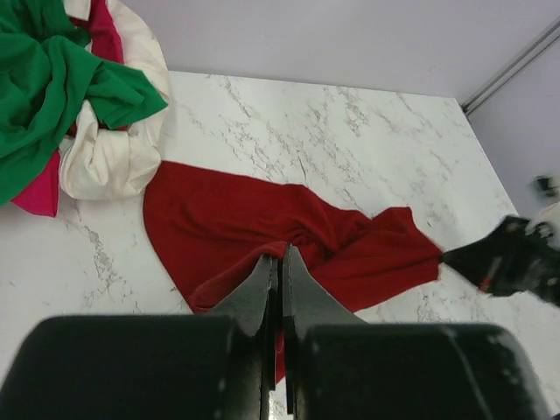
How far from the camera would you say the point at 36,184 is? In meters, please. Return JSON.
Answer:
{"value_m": 0.356}
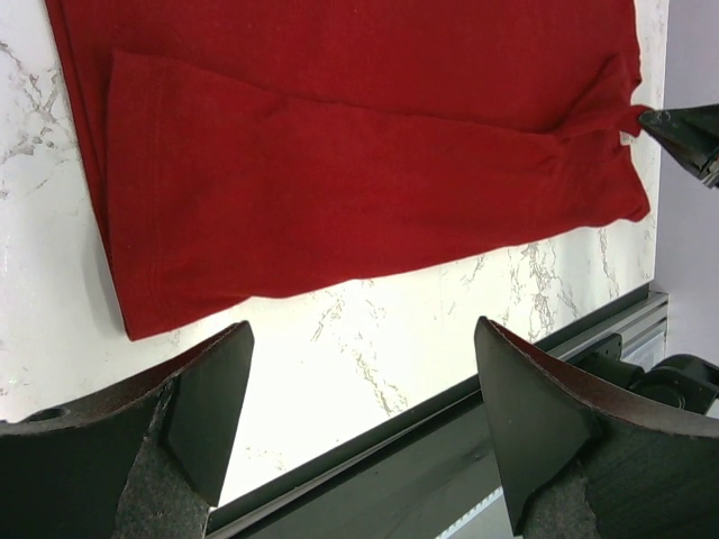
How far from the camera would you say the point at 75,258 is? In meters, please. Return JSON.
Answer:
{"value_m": 0.226}
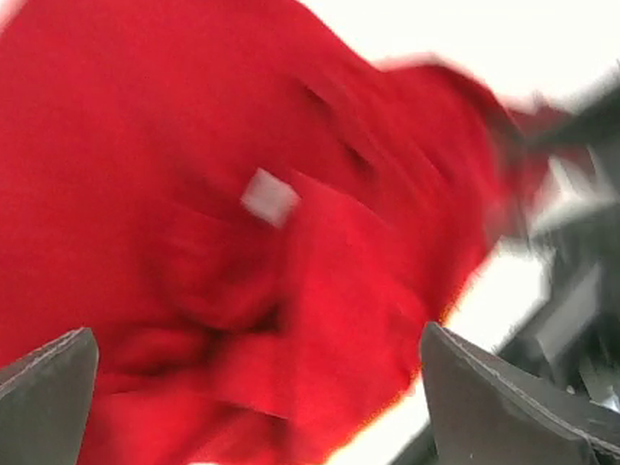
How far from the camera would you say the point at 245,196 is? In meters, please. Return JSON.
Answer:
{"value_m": 0.360}
